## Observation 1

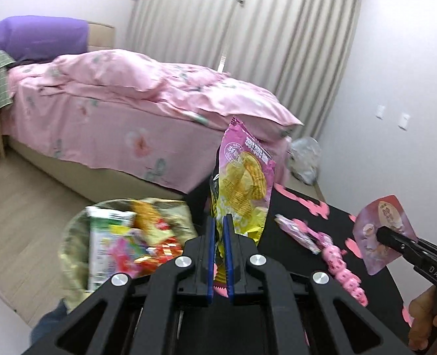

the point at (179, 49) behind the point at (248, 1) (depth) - 0.43 m
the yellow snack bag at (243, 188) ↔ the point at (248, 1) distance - 2.57 m
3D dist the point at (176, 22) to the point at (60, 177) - 2.22 m
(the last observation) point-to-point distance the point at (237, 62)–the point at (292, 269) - 2.30 m
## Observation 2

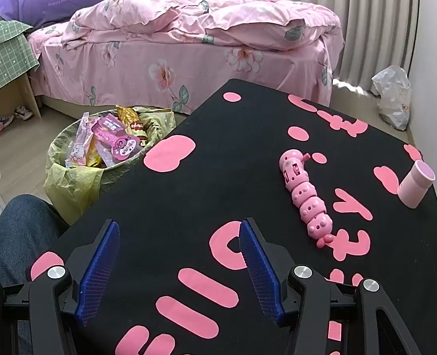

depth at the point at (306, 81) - 0.61 m
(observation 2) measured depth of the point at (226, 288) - 0.22 m
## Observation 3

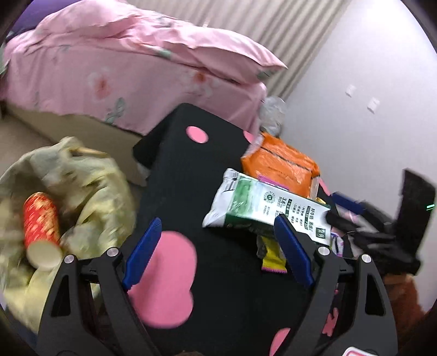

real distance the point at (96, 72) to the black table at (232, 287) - 0.62 m
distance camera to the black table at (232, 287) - 0.14 m
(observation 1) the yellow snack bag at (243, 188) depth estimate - 0.14 m
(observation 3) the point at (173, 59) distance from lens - 0.34 m
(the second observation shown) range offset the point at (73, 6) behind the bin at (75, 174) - 1.09 m
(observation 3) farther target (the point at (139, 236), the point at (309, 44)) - the point at (309, 44)
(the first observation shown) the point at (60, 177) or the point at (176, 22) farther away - the point at (176, 22)
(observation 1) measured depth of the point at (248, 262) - 0.08 m
